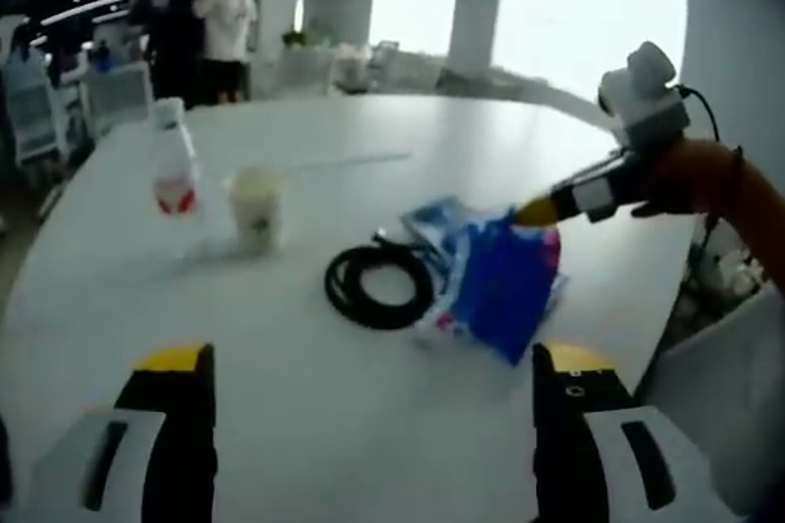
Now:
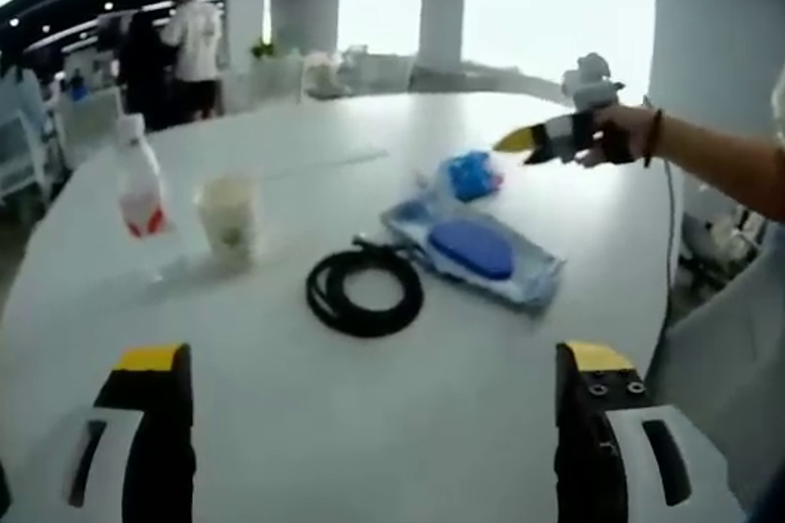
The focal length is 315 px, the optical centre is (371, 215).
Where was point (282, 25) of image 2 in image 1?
[314, 15]
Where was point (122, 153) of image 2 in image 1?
[159, 134]
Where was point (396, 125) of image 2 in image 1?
[421, 127]
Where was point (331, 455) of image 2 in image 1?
[334, 435]
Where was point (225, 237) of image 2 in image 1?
[252, 224]
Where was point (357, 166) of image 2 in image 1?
[381, 165]
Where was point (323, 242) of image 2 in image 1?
[343, 235]
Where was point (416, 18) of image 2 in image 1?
[449, 20]
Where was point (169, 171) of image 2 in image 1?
[196, 152]
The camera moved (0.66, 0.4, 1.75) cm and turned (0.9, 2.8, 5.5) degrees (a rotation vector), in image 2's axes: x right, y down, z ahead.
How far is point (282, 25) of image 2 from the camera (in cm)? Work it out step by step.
In image 1: (314, 15)
Lens distortion: too large to triangulate
Estimated depth ~ 515.2 cm
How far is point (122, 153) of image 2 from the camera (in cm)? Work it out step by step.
In image 1: (159, 134)
Lens distortion: too large to triangulate
Estimated depth ~ 21.4 cm
